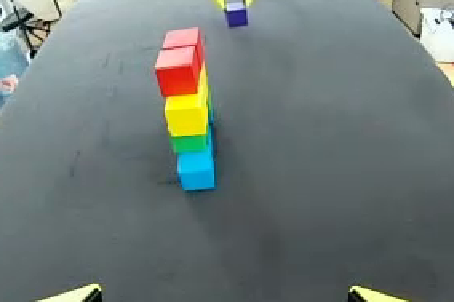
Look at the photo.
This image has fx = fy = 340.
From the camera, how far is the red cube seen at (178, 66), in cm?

That's 25.1 cm.

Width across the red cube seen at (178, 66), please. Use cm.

Around 3.5 cm, I'd say.

